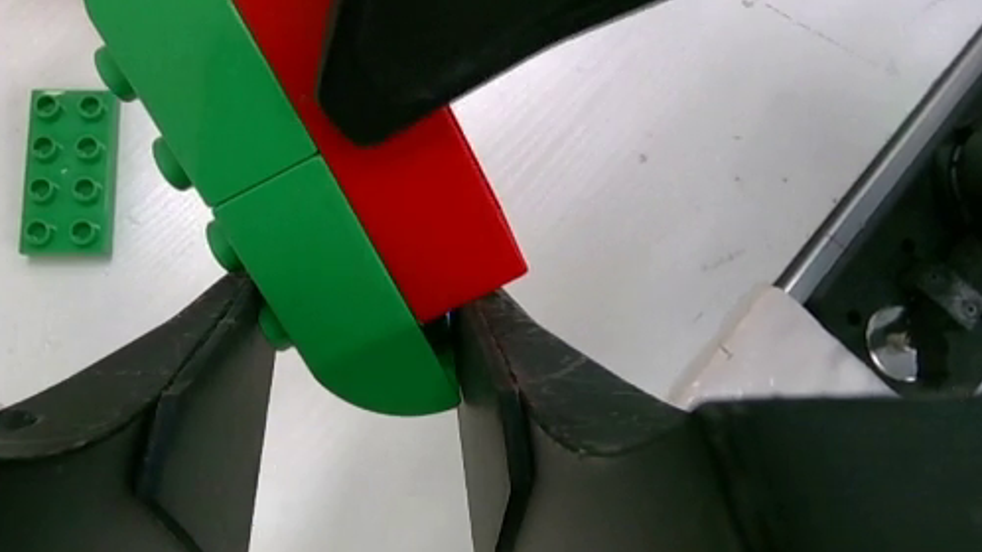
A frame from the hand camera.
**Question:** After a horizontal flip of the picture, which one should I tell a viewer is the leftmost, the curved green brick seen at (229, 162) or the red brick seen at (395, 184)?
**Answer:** the red brick

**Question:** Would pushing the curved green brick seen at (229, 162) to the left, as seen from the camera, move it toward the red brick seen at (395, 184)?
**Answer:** no

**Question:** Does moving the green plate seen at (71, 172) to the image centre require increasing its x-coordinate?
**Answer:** yes

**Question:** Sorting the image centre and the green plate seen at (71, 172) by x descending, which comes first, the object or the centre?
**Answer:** the centre

